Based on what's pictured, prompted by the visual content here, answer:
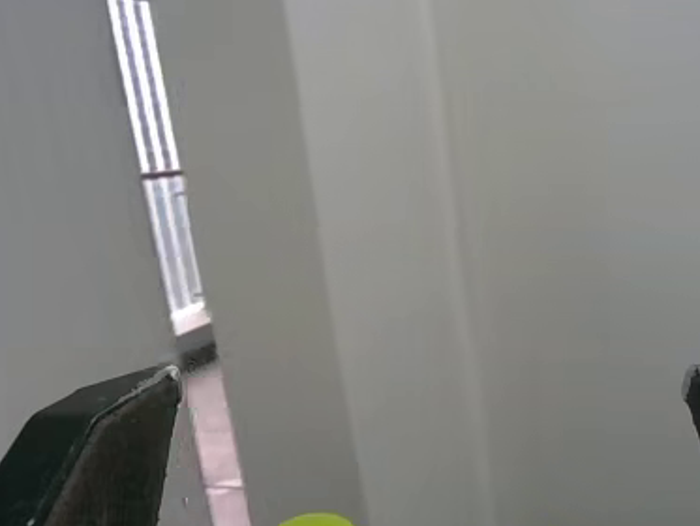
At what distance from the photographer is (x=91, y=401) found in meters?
0.08

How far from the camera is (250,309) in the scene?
2.936 feet

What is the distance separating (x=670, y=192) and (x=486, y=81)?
254 millimetres

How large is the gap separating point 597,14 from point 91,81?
1.879 ft

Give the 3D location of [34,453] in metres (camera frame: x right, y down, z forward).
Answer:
(-0.031, 0.019, 0.072)

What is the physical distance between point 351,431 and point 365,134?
0.35 metres

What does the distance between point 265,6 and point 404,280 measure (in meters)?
0.36

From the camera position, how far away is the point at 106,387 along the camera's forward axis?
9.0cm

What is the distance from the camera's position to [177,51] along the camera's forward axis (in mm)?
877

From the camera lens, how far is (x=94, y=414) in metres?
0.08

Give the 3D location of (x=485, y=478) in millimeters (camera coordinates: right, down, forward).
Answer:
(192, 306, 1027)

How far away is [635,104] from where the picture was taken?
84.8cm

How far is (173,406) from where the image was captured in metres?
0.10

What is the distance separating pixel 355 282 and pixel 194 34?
33.5cm

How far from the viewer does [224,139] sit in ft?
2.85

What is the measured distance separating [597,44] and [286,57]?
35.5cm

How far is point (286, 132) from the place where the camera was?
82.3cm

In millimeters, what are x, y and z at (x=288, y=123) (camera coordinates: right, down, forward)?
(-67, -151, 820)
